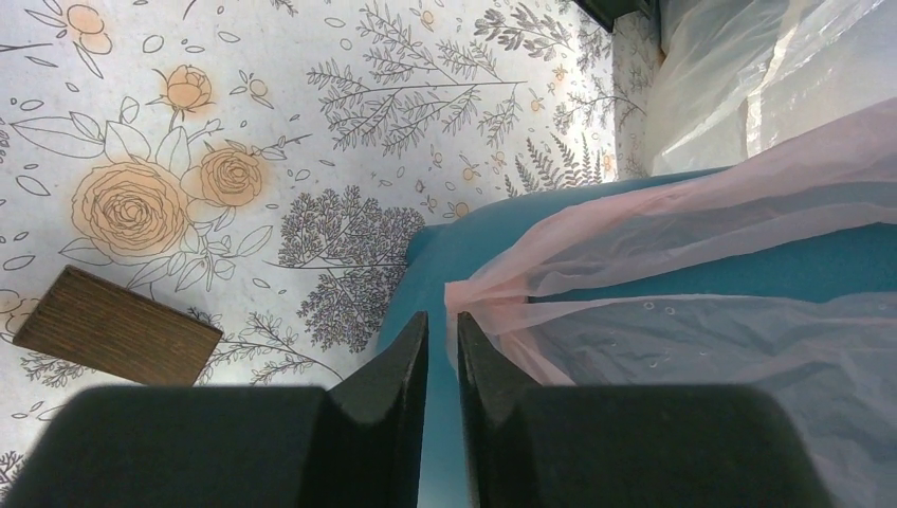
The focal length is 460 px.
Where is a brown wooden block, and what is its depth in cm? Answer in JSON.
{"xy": [94, 325], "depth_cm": 16.4}
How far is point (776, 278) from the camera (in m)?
0.103
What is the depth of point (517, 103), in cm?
32.8
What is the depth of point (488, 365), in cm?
9.7
